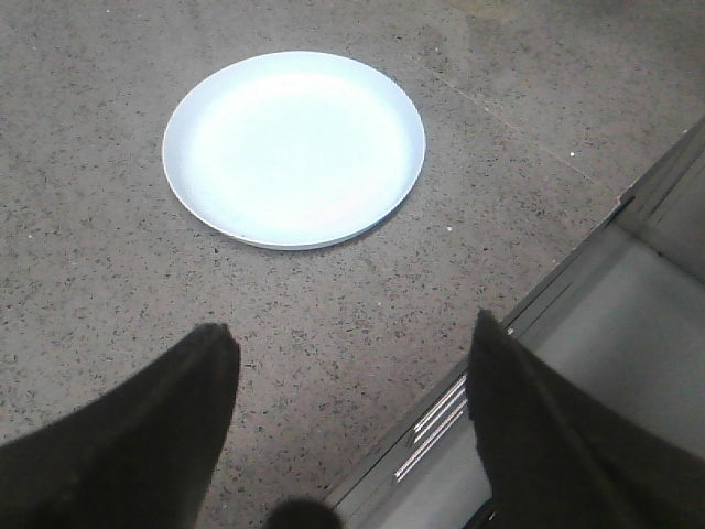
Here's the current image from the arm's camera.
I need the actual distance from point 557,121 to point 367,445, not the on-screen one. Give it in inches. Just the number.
11.2
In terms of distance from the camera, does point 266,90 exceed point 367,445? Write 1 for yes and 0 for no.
1
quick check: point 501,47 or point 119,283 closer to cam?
point 119,283
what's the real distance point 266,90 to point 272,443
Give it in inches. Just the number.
10.6
